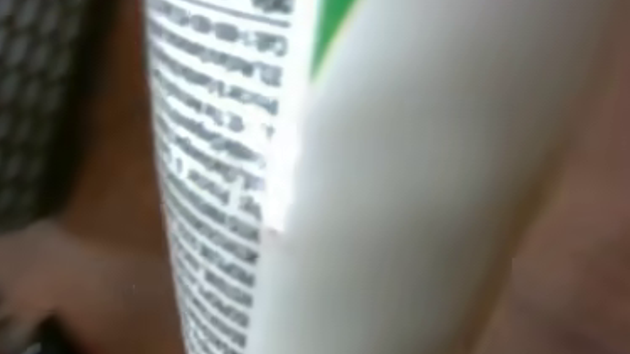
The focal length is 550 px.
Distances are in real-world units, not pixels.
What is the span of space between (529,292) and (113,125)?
433 mm

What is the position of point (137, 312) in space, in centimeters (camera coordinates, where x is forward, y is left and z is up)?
(51.1, 16.9, -12.9)

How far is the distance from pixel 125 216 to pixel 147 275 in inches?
2.67

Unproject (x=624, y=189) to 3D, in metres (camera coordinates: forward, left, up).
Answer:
(0.294, -0.163, -0.007)

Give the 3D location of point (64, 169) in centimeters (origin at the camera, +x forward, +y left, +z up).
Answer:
(58.6, 27.4, 0.8)

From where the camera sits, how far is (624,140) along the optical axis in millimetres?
296

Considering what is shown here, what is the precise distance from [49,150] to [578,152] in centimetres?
48.5

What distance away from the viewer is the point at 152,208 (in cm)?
51.4

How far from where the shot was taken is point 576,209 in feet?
1.003

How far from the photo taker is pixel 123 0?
0.577m

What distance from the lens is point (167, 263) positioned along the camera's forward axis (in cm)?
49.3

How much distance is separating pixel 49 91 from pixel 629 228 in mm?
502

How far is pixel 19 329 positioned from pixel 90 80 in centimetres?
31.3

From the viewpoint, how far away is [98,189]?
567 millimetres

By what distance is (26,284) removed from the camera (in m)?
0.635

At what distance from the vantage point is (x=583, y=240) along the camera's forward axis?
0.302m

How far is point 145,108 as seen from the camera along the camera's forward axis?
535mm

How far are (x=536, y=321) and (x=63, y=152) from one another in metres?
0.486
